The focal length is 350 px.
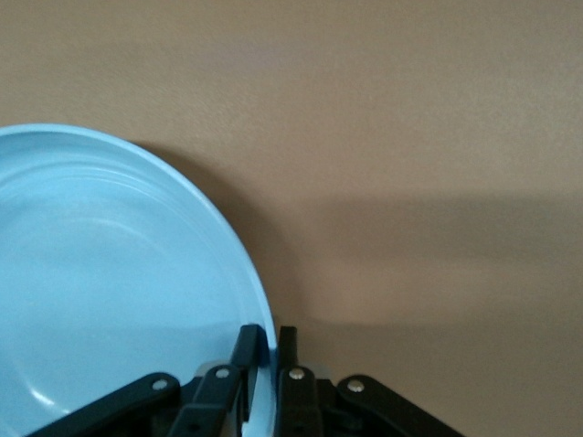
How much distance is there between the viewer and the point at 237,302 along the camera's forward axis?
158mm

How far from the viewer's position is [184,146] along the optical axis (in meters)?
0.17

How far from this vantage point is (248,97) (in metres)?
0.16

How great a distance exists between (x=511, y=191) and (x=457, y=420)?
0.12 metres

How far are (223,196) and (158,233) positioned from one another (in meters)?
0.03

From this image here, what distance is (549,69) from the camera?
14.9 cm

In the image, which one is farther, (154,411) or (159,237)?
(159,237)

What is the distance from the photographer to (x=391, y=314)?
0.17 meters

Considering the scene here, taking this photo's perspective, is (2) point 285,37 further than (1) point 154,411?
Yes

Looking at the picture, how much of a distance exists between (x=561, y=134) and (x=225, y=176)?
150 millimetres

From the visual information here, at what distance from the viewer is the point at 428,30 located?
0.493ft

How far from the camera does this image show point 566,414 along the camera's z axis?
0.557 ft

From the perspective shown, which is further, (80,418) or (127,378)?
(127,378)

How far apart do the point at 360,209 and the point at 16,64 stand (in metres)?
0.17

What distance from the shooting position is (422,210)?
16.1cm

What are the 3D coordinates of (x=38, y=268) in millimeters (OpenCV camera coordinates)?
(-119, 23, 165)

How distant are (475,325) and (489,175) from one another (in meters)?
0.07

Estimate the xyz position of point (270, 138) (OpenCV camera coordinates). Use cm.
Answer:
(-0.9, -3.6, 16.1)

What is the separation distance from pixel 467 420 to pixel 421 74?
16.8 cm

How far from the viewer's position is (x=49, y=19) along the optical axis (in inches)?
6.33

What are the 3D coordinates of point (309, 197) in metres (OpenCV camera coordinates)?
(0.008, -0.010, 0.164)
